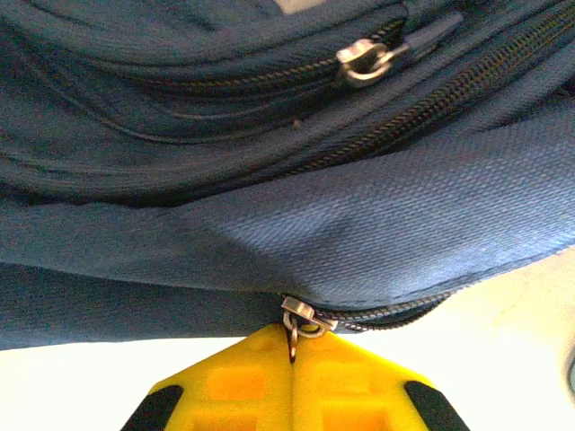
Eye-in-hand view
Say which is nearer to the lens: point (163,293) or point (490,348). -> Point (163,293).
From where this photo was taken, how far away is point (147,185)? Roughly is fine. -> 100 mm.
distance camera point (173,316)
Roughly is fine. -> 111 mm.
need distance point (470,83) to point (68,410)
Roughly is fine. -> 192 mm.
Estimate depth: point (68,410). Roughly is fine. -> 148 mm.
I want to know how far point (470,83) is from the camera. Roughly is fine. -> 93 mm.
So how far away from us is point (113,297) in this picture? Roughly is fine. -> 108 mm.
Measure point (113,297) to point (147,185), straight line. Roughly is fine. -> 37 mm.
